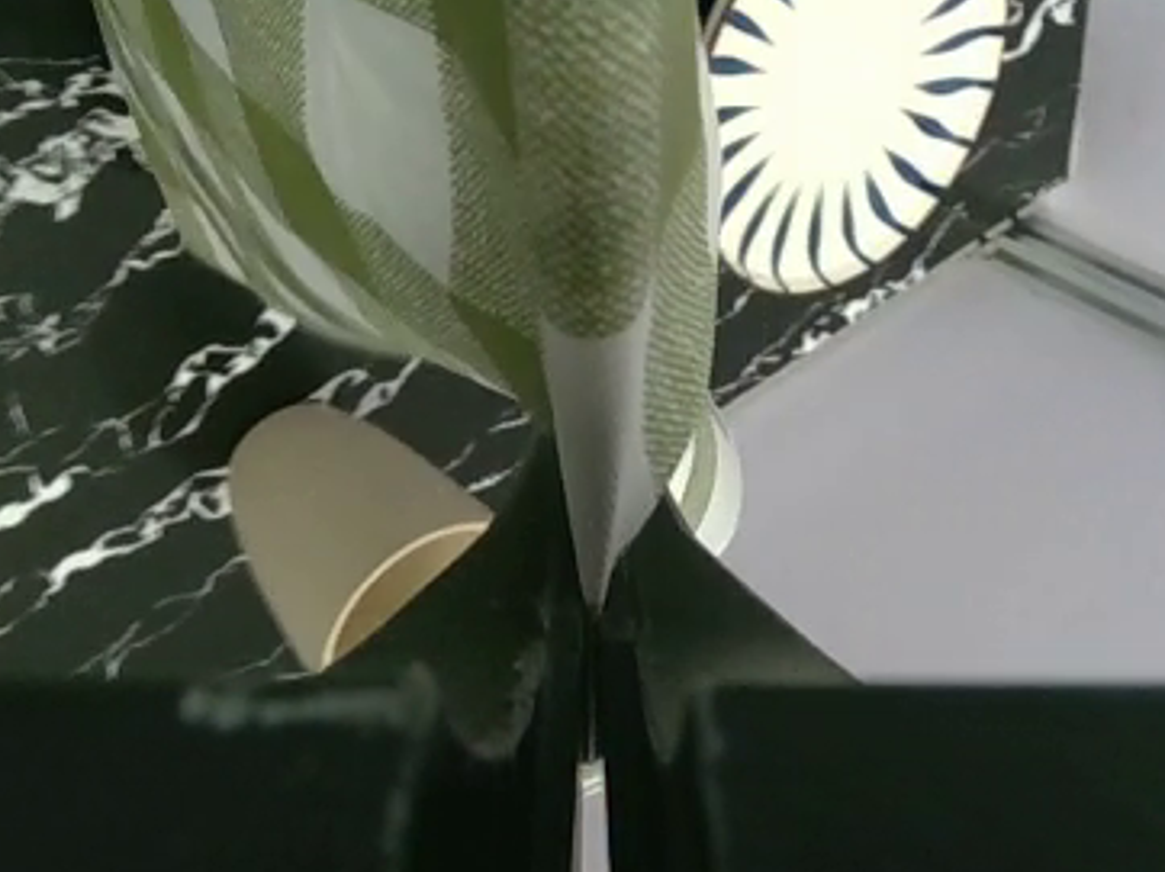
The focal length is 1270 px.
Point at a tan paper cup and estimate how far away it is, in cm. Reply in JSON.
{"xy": [329, 526], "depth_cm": 40.0}
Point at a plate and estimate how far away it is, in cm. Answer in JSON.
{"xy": [857, 75], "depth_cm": 57.7}
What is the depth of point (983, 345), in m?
0.728
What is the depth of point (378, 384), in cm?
48.4
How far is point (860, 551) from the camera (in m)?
0.621
